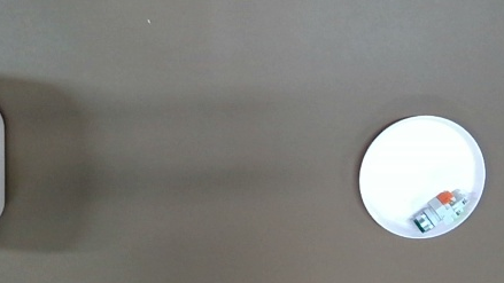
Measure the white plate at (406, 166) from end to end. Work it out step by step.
Physical size ~ 18.8 cm
Edges: (358, 177), (485, 177)
Apparent size = 485 - 358 = 127 px
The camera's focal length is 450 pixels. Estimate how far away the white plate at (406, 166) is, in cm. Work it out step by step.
Depth = focal length * physical size / apparent size = 450 * 18.8 / 127 = 66.6 cm
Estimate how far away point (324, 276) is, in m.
0.686
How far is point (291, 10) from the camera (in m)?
0.613
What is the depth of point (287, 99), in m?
0.635
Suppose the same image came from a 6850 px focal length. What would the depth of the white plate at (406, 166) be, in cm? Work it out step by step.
Depth = focal length * physical size / apparent size = 6850 * 18.8 / 127 = 1014.0 cm
